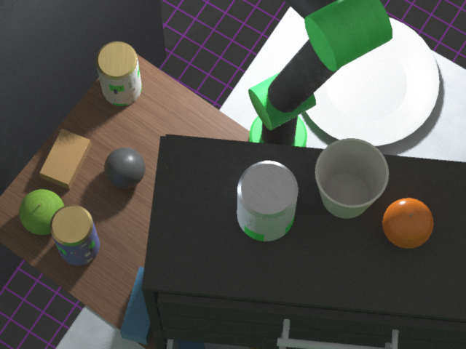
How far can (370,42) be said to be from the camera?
5.254ft

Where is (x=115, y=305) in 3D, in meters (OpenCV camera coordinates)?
(-0.186, 0.207, 2.196)

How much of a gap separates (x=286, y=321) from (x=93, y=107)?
2.168 ft

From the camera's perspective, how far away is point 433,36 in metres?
3.19

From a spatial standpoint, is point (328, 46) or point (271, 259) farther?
point (271, 259)

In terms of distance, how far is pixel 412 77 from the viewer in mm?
2317

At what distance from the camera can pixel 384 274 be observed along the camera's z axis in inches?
69.76

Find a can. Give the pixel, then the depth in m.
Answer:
(75, 235), 2.105 m

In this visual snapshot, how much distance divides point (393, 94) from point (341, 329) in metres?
0.61

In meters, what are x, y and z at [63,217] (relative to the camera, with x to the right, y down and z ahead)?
(-0.258, 0.065, 2.115)

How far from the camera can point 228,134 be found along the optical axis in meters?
2.29

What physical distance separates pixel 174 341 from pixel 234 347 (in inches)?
3.57

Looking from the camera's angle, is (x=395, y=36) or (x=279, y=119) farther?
(x=395, y=36)

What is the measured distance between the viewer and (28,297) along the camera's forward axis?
117.73 inches

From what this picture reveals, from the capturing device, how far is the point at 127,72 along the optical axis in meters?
2.19

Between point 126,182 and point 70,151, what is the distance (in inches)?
4.42

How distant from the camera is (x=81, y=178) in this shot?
226.3 centimetres

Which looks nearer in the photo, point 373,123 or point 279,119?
point 279,119
